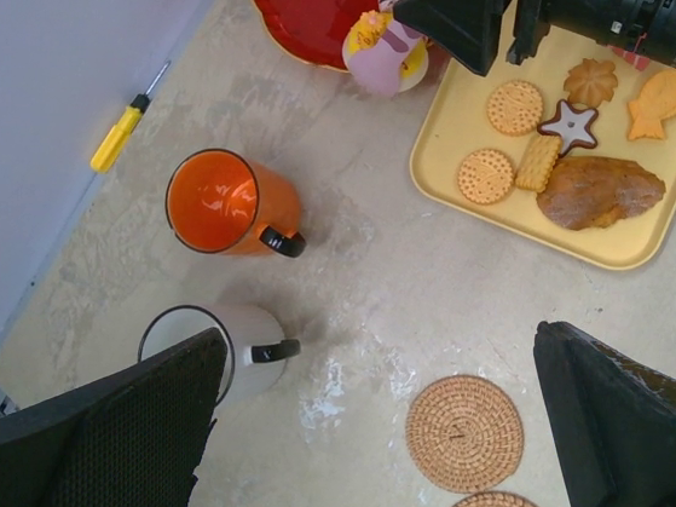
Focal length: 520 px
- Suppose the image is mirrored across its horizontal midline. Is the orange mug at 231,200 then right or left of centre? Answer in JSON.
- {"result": "left"}
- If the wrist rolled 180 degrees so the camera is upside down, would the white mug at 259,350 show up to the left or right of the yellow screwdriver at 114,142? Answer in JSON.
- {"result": "left"}
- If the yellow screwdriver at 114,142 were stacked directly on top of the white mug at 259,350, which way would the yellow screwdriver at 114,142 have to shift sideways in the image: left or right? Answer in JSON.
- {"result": "right"}
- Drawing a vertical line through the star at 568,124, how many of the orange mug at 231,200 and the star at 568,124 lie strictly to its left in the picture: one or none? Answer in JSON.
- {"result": "one"}
